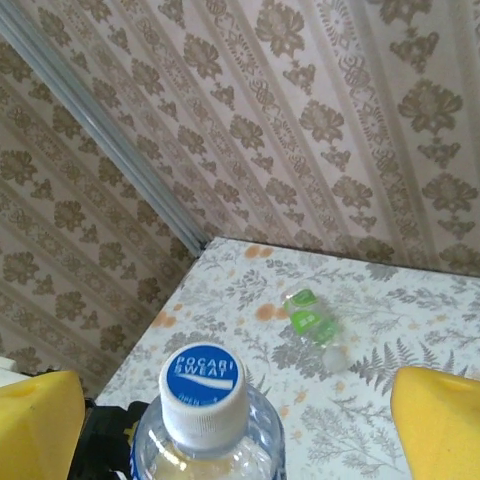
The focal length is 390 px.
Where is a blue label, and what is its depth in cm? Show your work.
Position in the image: (204, 374)
Endpoints: (179, 399), (226, 351)
Size in pixels = √((226 − 179)² + (399 − 351)²) = 67 px
Actual size ≈ 2.2 cm
Depth = focal length × actual size / size in pixels = 390 × 2.2 / 67 = 12.8 cm
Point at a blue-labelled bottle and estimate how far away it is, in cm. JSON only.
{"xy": [208, 427], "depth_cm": 12.6}
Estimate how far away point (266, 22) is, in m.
0.461
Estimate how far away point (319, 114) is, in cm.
52.8
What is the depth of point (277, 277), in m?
0.798
